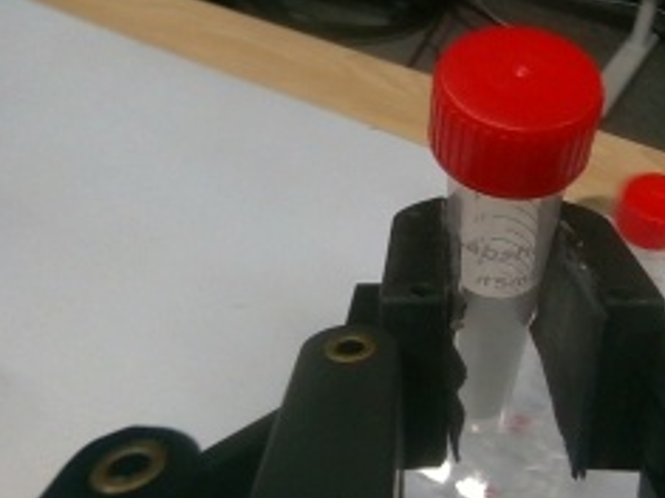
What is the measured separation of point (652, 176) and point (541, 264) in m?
0.098

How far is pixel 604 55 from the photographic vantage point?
4.911 feet

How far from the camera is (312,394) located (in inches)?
2.45

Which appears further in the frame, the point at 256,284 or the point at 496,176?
the point at 256,284

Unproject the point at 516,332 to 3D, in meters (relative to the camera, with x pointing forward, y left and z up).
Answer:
(0.092, -0.028, -0.013)

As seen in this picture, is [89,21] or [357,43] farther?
[357,43]

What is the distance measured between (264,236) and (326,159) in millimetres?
66

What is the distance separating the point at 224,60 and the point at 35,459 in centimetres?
31.7

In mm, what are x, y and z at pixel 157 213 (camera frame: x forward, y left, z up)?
(350, 92, 20)

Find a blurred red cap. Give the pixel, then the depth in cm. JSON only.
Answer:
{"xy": [655, 210], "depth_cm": 15.0}

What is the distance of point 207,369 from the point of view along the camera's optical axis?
0.283 m

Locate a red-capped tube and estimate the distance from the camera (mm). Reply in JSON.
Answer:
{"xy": [502, 233], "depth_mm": 72}

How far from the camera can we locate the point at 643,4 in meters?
1.386

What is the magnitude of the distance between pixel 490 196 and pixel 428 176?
0.291 m

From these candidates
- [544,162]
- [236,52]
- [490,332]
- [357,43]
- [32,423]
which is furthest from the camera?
[357,43]

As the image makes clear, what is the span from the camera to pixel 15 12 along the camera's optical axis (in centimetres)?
51.2

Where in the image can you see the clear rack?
(502, 488)

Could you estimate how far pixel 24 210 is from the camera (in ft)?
1.186

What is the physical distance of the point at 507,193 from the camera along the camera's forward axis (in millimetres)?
63

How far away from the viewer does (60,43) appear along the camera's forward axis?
47.8 cm
